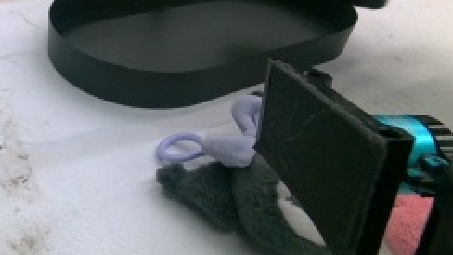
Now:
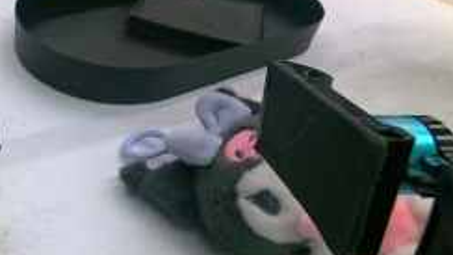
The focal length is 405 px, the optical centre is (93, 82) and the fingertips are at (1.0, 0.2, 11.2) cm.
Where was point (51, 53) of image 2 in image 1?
[84, 57]
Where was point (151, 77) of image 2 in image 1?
[184, 81]
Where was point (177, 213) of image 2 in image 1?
[215, 214]
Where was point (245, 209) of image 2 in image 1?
[287, 210]
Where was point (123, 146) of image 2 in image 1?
[158, 148]
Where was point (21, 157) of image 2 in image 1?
[58, 158]
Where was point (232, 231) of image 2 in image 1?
[273, 233]
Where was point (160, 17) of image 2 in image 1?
[190, 23]
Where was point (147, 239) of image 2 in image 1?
[186, 239]
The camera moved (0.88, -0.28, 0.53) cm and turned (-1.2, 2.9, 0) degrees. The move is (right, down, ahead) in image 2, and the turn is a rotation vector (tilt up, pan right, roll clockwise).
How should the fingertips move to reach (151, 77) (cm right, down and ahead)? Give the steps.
Match in image 1: (184, 81)
Lens distortion: small
Without the rotation = (184, 81) rotated by (1.2, -2.9, 0) degrees = (163, 73)
Shift in x = 163 - 151 = 12 px
Pixels from centre = 163 - 93 = 70 px
Depth = (focal length * move right - pixels from centre * move ahead) / shift = (405 * 0.88 - 70 * 0.53) / 12 = (356.4 - 37.1) / 12 = 319.3 / 12 = 26.6 cm
Right of the camera = (x - centre x) * depth / focal length = (151 - 93) * 26.6 / 405 = 3.8 cm
Down from the camera = (y - centre y) * depth / focal length = (77 - 82) * 26.6 / 405 = -0.3 cm
From the fingertips = (right, down, depth) - fingertips = (3.8, -0.3, 26.6) - (1.0, 0.2, 11.2) = (2.8, -0.5, 15.4) cm
Would the fingertips close on that exact spot? no
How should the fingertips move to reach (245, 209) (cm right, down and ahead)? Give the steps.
Match in image 1: (287, 210)
Lens distortion: small
Without the rotation = (287, 210) rotated by (1.2, -2.9, 0) degrees = (261, 198)
Shift in x = 261 - 245 = 16 px
Pixels from centre = 261 - 93 = 168 px
Depth = (focal length * move right - pixels from centre * move ahead) / shift = (405 * 0.88 - 168 * 0.53) / 16 = (356.4 - 89.04) / 16 = 267.36 / 16 = 16.7 cm
Right of the camera = (x - centre x) * depth / focal length = (245 - 93) * 16.7 / 405 = 6.3 cm
Down from the camera = (y - centre y) * depth / focal length = (209 - 82) * 16.7 / 405 = 5.2 cm
From the fingertips = (right, down, depth) - fingertips = (6.3, 5.2, 16.7) - (1.0, 0.2, 11.2) = (5.3, 5.0, 5.5) cm
Would the fingertips close on that exact spot? no
